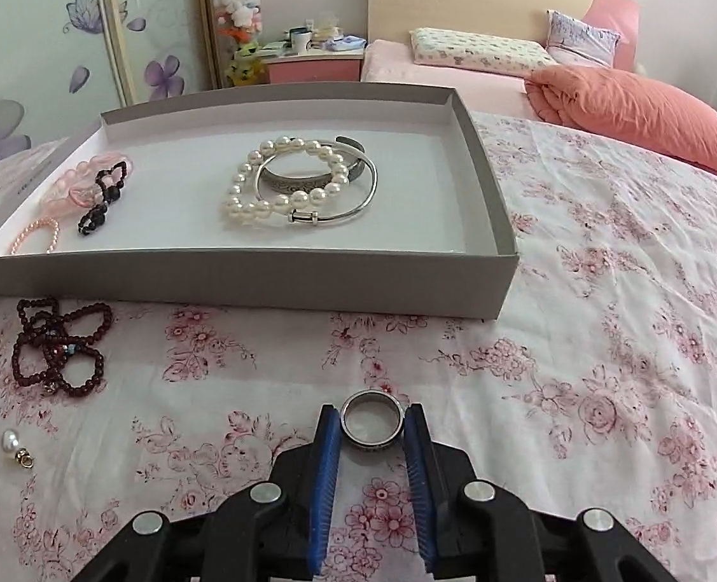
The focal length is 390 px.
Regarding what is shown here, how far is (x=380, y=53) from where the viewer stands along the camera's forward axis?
5.081ft

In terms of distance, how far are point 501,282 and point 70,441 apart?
179mm

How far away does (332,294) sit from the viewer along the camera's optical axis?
149mm

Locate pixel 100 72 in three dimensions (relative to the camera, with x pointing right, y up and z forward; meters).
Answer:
(-0.945, 0.816, 1.038)

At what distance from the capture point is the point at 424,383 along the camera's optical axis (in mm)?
136

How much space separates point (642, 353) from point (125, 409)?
0.22 meters

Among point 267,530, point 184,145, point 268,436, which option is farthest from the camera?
point 184,145

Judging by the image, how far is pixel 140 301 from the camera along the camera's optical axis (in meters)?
0.17

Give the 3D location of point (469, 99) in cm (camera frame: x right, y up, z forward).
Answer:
(36.2, 64.4, 116.2)

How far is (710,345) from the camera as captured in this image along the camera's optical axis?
0.14m

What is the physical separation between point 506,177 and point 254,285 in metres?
0.18

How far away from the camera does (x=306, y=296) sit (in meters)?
0.15

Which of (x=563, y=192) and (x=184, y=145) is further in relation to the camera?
(x=184, y=145)

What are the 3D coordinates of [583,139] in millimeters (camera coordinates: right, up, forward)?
(206, 145, 302)

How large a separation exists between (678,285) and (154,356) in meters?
0.27

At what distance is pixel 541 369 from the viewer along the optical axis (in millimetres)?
139

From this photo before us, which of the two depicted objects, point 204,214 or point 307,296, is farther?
point 204,214

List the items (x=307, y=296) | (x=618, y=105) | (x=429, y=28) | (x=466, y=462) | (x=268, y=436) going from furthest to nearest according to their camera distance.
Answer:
1. (x=429, y=28)
2. (x=618, y=105)
3. (x=307, y=296)
4. (x=268, y=436)
5. (x=466, y=462)

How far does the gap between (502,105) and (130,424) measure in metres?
1.34

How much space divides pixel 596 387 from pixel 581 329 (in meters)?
0.03

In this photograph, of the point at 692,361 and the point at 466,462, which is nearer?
the point at 466,462

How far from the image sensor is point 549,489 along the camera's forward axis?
106mm

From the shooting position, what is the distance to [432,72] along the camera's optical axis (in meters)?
1.36
